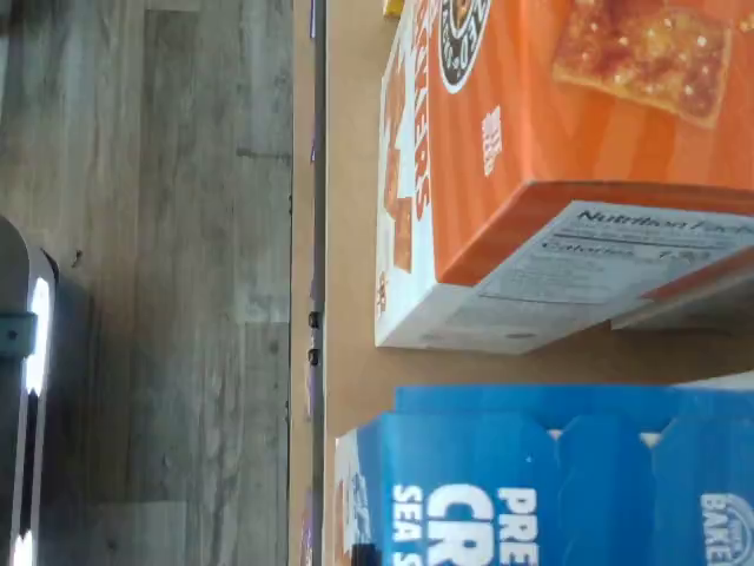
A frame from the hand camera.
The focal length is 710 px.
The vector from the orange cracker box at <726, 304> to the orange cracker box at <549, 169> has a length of 191 mm.
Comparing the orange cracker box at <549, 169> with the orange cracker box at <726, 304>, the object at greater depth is the orange cracker box at <726, 304>.
